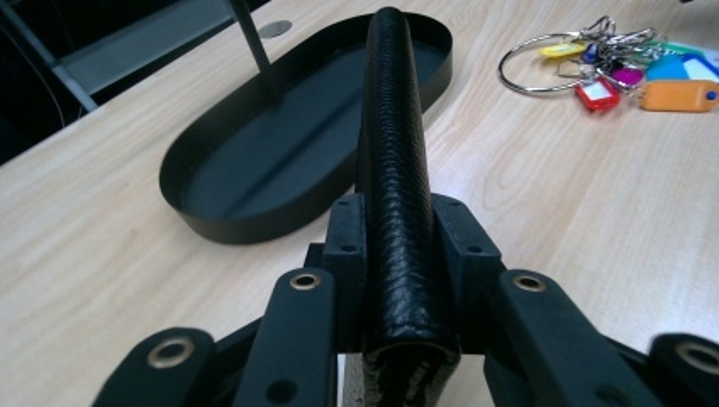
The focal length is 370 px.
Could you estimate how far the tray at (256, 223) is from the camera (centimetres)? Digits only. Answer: 24.1
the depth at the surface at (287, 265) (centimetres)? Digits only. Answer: 24.3
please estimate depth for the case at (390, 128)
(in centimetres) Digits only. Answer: 12.6
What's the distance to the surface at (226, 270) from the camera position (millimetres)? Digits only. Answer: 249
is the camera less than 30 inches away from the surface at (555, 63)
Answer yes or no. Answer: Yes
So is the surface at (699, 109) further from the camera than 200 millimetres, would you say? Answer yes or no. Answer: Yes
